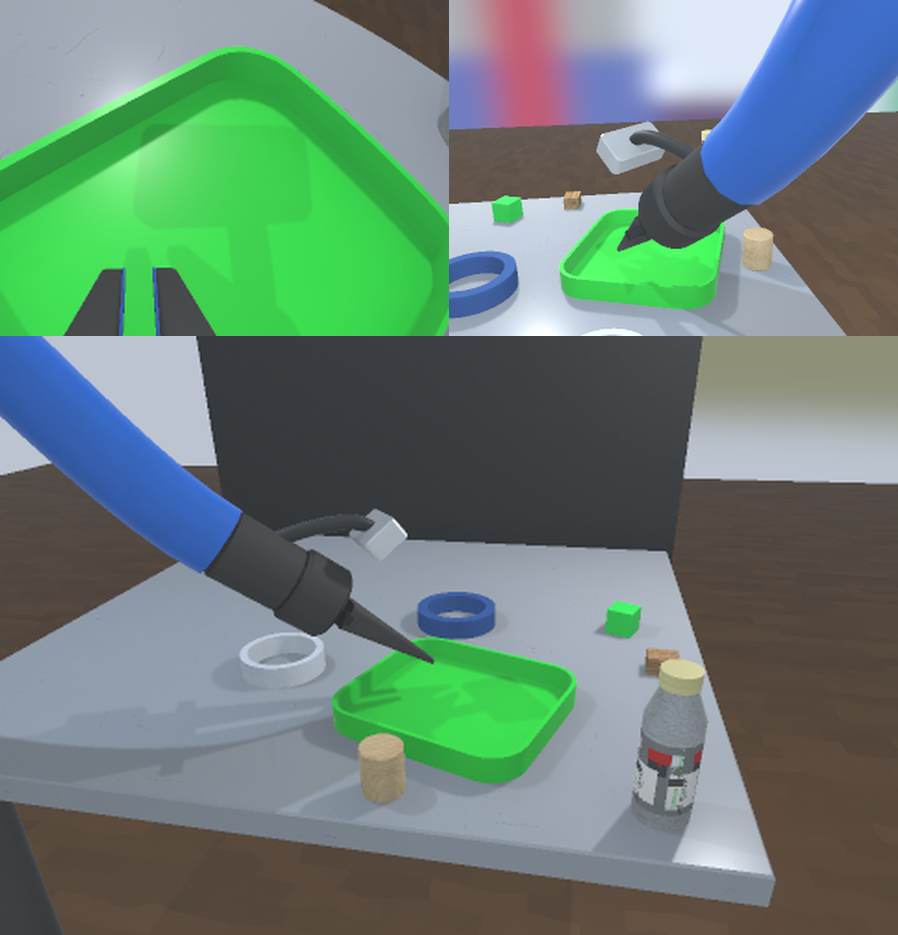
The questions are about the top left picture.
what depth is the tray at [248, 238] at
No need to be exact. approx. 7 inches
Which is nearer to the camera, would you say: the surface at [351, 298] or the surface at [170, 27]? the surface at [351, 298]
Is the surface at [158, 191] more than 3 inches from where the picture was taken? yes
